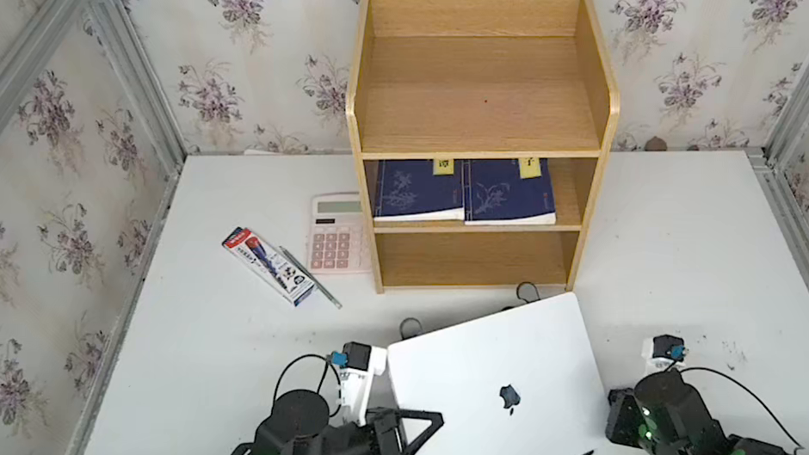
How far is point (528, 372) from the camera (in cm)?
85.4
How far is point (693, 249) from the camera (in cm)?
109.0
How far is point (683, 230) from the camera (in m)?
1.114
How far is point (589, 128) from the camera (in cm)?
81.5
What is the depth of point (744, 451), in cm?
65.2
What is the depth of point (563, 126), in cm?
82.4
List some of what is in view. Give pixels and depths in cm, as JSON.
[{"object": "wooden two-tier shelf", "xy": [481, 129], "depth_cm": 80.2}, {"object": "pink white calculator", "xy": [337, 234], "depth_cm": 108.1}, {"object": "red blue pen package", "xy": [281, 276], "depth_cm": 103.0}, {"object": "grey pen", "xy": [286, 253], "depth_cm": 107.5}]
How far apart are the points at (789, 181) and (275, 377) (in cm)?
105.5
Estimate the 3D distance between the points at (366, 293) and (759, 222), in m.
0.717
